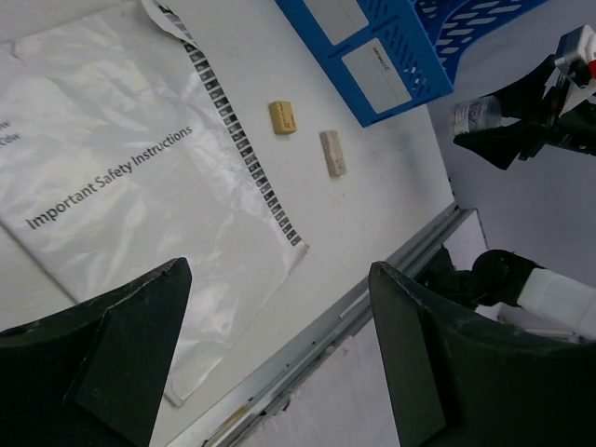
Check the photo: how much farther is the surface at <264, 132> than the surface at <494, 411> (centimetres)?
31.5 centimetres
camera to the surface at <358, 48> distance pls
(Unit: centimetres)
42.3 centimetres
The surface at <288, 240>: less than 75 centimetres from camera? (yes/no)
Yes
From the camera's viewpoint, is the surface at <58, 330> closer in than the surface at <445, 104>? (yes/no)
Yes
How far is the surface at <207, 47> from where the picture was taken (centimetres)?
33.8 centimetres
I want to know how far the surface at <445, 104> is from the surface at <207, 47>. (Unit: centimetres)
54.2 centimetres
